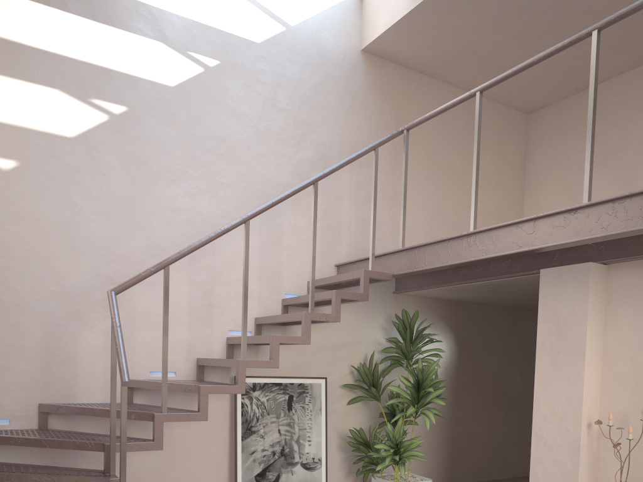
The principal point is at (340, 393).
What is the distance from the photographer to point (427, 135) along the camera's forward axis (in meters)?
5.85

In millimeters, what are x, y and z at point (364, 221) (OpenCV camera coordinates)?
(229, -1662, 5504)

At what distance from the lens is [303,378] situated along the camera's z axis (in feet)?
16.8

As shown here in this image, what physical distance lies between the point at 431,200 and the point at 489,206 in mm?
847

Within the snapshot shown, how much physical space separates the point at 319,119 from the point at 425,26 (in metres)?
1.19

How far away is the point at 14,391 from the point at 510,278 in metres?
3.80

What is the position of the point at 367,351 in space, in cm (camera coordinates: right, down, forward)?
(27, -41, 562)

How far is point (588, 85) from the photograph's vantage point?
231 inches

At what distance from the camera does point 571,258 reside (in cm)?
402

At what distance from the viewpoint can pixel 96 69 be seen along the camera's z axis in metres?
4.19

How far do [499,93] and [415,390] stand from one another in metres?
3.61

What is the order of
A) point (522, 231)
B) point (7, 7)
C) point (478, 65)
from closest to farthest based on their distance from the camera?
point (522, 231), point (7, 7), point (478, 65)

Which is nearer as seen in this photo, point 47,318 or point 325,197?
point 47,318

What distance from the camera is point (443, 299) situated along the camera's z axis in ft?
19.9

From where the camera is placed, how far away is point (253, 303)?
4.95 metres

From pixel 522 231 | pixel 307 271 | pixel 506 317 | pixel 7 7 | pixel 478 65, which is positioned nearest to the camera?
pixel 522 231

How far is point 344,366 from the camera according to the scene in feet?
18.0

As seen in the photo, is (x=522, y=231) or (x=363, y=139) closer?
(x=522, y=231)

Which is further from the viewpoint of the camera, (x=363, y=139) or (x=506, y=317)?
(x=506, y=317)

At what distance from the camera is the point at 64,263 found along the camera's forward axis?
416 cm

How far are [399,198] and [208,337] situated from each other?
2.44 m

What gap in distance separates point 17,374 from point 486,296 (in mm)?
4183

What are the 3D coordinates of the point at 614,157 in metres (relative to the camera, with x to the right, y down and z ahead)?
(2.74, -2.36, 5.70)
